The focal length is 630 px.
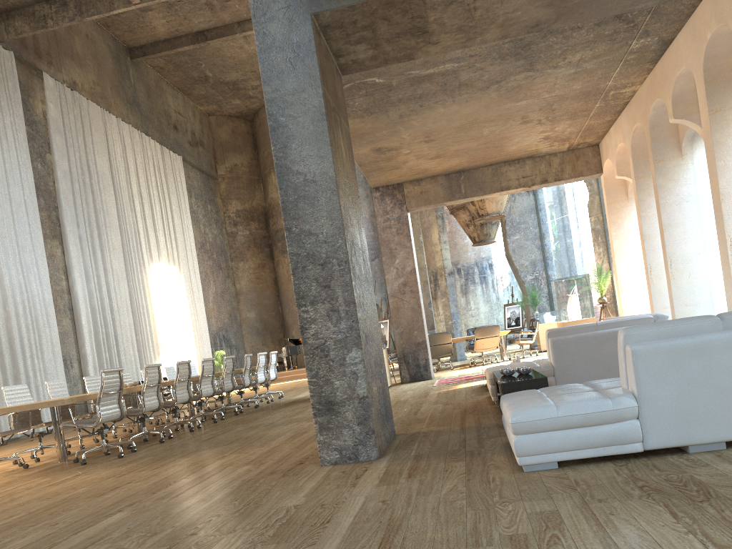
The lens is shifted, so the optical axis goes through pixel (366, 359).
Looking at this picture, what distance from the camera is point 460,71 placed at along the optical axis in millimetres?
7351

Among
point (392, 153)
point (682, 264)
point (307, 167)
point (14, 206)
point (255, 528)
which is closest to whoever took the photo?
point (255, 528)

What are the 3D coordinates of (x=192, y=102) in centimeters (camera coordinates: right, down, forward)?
(-696, -1031, 2522)

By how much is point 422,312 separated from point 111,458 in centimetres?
670

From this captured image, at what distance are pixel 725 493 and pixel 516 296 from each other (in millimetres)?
23983

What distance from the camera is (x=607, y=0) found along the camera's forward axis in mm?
4987

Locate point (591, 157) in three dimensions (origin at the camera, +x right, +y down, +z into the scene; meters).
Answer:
(4.15, -3.71, 11.56)

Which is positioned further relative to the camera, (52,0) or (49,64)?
(49,64)

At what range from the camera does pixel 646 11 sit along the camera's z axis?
21.5 feet

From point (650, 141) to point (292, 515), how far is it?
7.93 m

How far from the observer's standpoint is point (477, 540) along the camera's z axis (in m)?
2.50

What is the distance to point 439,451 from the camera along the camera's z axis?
14.9 feet

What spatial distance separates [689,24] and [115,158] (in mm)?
15820

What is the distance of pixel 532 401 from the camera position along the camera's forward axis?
3687 millimetres

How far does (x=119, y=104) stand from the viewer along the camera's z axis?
19.3 meters

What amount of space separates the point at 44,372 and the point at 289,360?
49.0ft

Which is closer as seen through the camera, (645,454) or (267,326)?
(645,454)

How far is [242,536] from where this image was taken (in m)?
3.08

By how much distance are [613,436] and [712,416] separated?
0.51 metres

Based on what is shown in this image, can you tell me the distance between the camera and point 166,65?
21.9 m

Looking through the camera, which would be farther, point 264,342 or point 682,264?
point 264,342

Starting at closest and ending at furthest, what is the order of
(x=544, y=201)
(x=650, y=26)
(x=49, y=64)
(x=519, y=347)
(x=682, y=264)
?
(x=650, y=26) → (x=682, y=264) → (x=49, y=64) → (x=519, y=347) → (x=544, y=201)

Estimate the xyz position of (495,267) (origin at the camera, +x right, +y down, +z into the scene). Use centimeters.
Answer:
(524, -371, 2539)
